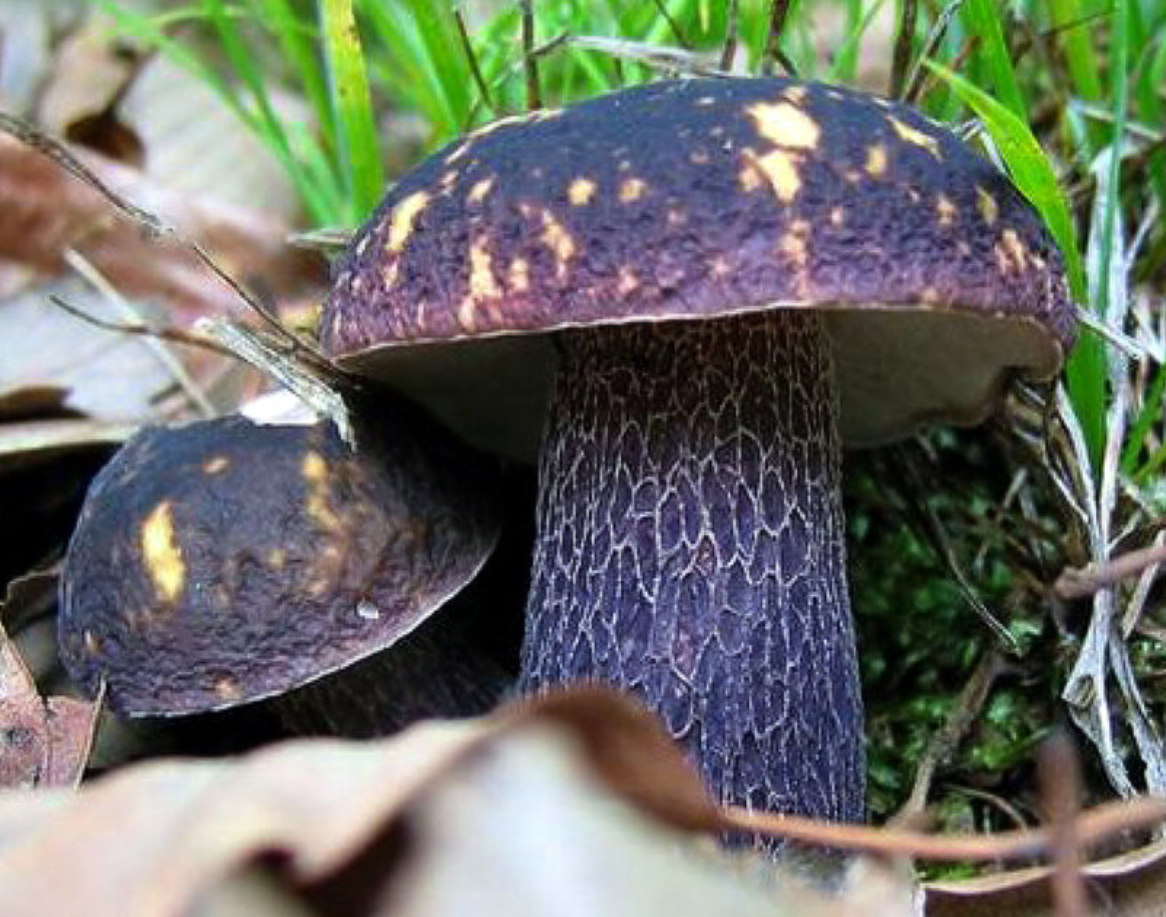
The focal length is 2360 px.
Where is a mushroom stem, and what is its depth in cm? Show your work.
Location: (706, 551)
Edge pixels: (649, 324), (771, 809)
Span in the image = √((771 - 649)² + (809 - 324)²) = 500 px
Actual span ≈ 6.2 cm
Distance from the camera = focal length × actual span / span in the image = 2360 × 6.2 / 500 = 29.3 cm
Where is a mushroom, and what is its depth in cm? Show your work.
Location: (707, 376)
Edge pixels: (666, 85), (765, 808)
Span in the image = √((765 - 666)² + (808 - 85)²) = 730 px
Actual span ≈ 8.9 cm
Distance from the camera = focal length × actual span / span in the image = 2360 × 8.9 / 730 = 28.8 cm
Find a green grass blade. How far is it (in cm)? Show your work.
Location: (1060, 228)
Edge pixels: (932, 61), (1101, 452)
Span in the image = √((1101 - 932)² + (452 - 61)²) = 426 px
Actual span ≈ 5.5 cm
Distance from the camera = focal length × actual span / span in the image = 2360 × 5.5 / 426 = 30.5 cm
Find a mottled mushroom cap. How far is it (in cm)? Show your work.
Location: (707, 248)
Edge pixels: (340, 266), (1051, 248)
Span in the image = √((1051 - 340)² + (266 - 248)²) = 711 px
Actual span ≈ 8.1 cm
Distance from the camera = focal length × actual span / span in the image = 2360 × 8.1 / 711 = 26.9 cm
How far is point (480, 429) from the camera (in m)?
0.355
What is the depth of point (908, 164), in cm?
26.7
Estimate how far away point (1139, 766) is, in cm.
31.0
